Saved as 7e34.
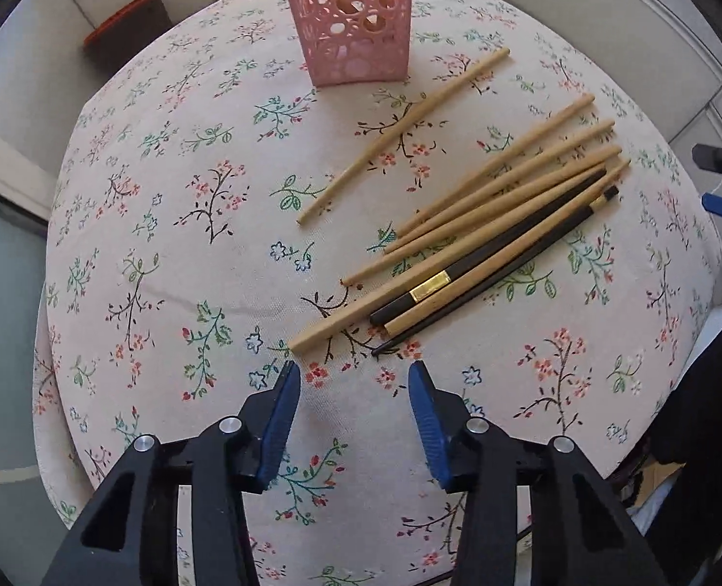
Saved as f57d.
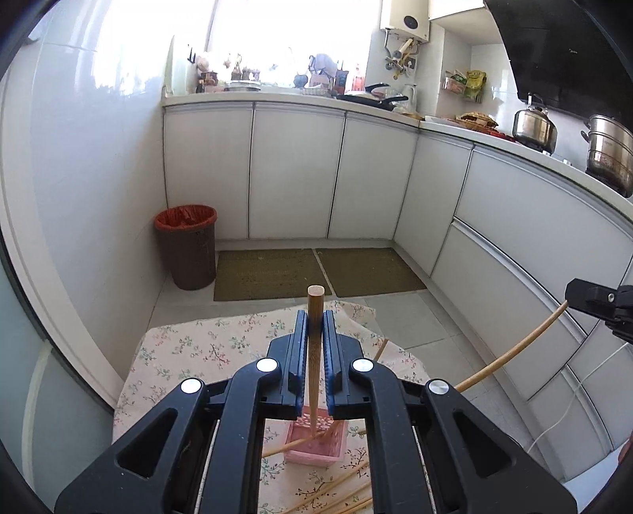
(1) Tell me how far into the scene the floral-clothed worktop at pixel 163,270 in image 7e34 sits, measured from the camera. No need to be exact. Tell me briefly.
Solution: Close to 15 centimetres.
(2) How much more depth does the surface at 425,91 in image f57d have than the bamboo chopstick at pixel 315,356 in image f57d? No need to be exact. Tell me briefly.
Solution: Roughly 112 centimetres farther from the camera.
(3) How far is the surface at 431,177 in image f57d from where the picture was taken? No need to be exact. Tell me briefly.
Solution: Somewhere near 102 centimetres.
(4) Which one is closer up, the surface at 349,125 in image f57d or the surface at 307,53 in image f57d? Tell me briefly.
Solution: Looks like the surface at 349,125 in image f57d.
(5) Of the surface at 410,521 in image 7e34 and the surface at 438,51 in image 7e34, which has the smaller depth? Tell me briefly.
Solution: The closer one is the surface at 410,521 in image 7e34.
